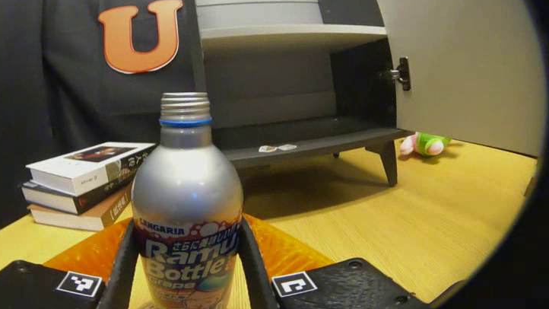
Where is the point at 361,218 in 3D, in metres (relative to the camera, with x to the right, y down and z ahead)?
(0.149, 0.120, 0.373)

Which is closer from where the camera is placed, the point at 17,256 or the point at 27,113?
the point at 17,256

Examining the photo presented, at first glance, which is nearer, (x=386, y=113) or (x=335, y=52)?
(x=386, y=113)

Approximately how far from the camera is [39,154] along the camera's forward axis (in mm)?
506

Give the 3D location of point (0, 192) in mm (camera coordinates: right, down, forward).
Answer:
(-749, 197, 358)

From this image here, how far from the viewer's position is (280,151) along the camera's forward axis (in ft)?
1.141

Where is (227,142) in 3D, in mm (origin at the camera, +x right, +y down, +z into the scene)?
(-80, -23, 412)

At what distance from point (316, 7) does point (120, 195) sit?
0.703m

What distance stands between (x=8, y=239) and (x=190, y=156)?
42.0 cm

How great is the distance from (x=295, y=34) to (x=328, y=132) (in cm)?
20.1

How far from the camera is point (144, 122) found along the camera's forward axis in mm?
669

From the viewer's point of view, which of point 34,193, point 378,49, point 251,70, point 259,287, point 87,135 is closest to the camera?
point 259,287

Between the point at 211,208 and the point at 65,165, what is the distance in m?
0.380

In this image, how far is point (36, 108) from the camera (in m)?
0.481

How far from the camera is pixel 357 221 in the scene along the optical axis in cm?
36.5

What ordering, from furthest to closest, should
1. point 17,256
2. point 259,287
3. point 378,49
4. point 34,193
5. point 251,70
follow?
point 251,70 > point 378,49 > point 34,193 > point 17,256 > point 259,287

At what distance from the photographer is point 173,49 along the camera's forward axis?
2.100 ft

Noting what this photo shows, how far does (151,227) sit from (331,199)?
15.34 inches

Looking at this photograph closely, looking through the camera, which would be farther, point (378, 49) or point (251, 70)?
point (251, 70)

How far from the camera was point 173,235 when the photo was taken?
9.8 cm

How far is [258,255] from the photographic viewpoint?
108 mm

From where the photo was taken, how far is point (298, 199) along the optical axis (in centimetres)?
45.9

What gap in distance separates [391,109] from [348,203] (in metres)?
0.200
